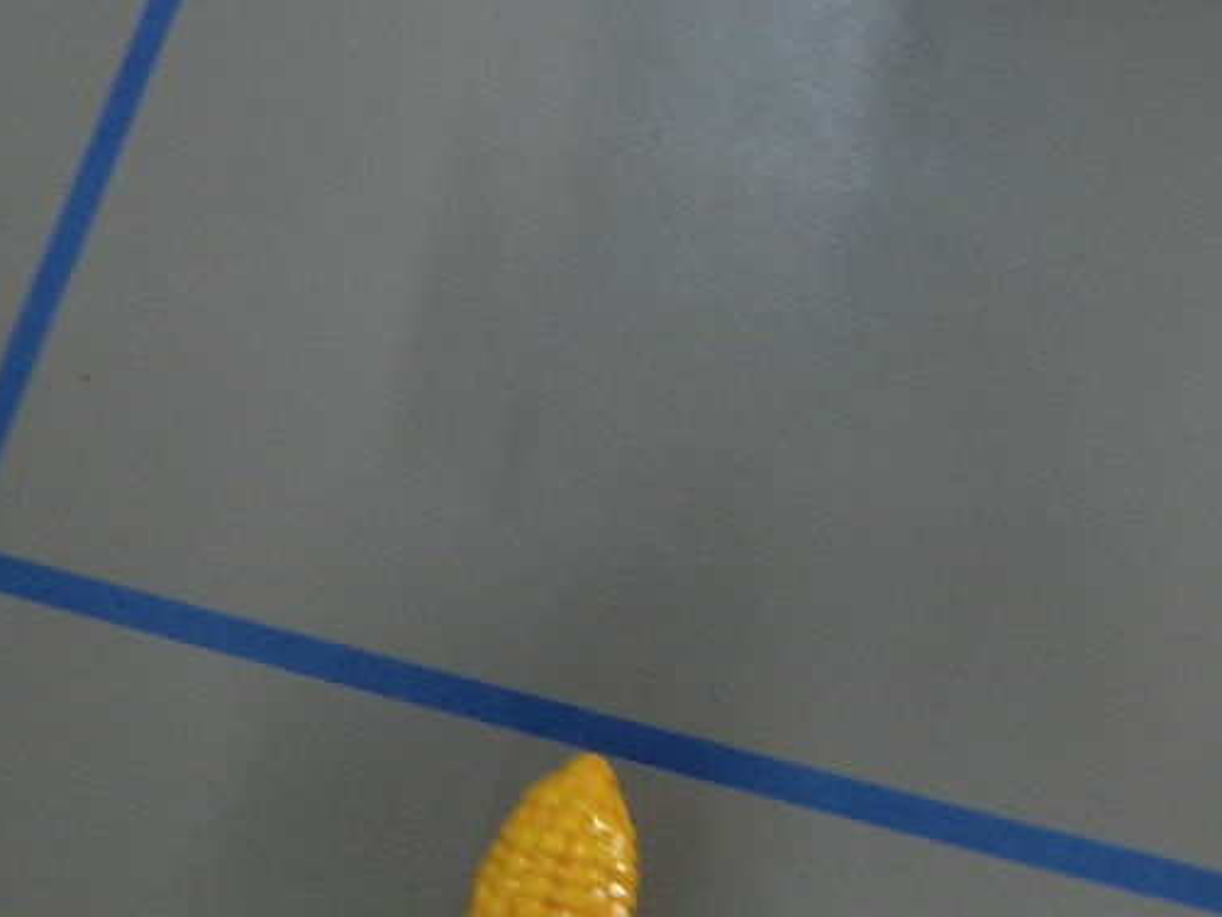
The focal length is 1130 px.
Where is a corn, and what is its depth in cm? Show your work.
Pixel: (564, 854)
Endpoints: (498, 835), (635, 835)
Apparent size = 635 - 498 = 137 px
Physical size ≈ 3.5 cm
Depth = focal length · physical size / apparent size = 1130 · 3.5 / 137 = 28.9 cm
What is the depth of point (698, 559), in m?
0.307
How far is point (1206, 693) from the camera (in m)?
0.297
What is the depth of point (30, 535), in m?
0.312
